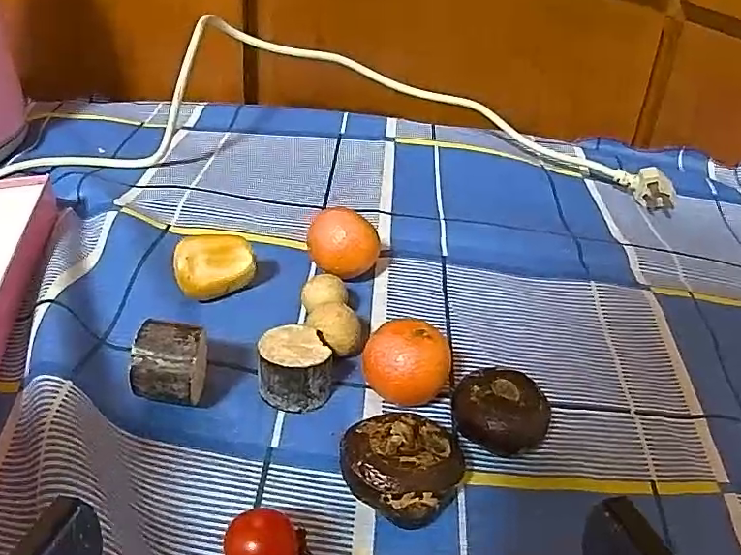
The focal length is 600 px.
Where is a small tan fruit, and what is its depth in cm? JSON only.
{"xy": [211, 266], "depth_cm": 30.0}
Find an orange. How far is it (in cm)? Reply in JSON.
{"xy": [405, 358], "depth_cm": 25.0}
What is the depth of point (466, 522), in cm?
22.0
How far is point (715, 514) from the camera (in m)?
0.222
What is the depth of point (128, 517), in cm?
19.9
